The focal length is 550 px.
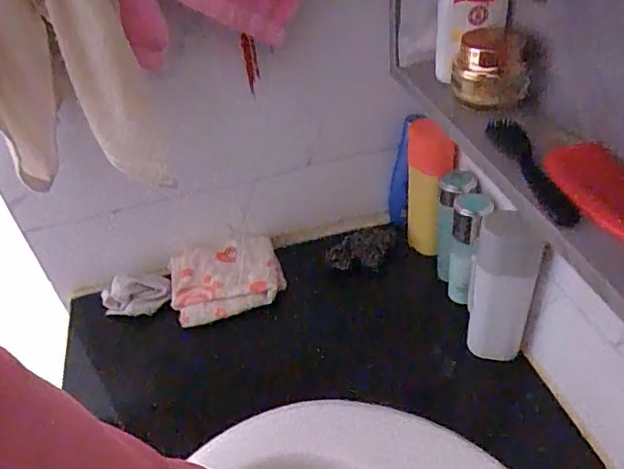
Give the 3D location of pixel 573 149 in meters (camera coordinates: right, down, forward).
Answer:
(0.205, -0.066, 0.434)

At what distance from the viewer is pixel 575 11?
0.475 meters

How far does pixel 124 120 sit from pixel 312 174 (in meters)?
0.365

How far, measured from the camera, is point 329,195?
869 mm

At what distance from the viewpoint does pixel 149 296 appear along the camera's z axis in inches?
30.73

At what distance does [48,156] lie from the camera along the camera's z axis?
61.2 centimetres

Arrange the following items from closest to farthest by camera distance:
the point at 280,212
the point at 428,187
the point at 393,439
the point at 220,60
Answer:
the point at 393,439 < the point at 220,60 < the point at 428,187 < the point at 280,212

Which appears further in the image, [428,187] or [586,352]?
[428,187]

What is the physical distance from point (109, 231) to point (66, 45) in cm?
35.8

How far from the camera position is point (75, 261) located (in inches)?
32.12

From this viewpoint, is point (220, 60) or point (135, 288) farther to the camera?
point (135, 288)

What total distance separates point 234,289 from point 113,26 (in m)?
0.378

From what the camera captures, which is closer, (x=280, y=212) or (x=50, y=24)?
(x=50, y=24)

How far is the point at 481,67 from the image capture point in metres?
0.471

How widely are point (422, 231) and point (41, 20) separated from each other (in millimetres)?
539

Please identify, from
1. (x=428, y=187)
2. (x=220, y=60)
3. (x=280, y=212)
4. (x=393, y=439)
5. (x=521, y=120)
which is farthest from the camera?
(x=280, y=212)

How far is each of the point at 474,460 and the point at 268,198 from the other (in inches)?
18.16

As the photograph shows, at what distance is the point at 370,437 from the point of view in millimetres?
594

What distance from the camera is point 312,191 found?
2.823 ft

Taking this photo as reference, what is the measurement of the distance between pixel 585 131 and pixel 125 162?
415 millimetres

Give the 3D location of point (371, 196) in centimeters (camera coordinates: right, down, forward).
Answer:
(9.5, -6.1, 89.7)

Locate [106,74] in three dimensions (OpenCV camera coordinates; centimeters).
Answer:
(-19.2, -14.9, 51.8)

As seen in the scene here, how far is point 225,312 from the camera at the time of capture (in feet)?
2.482
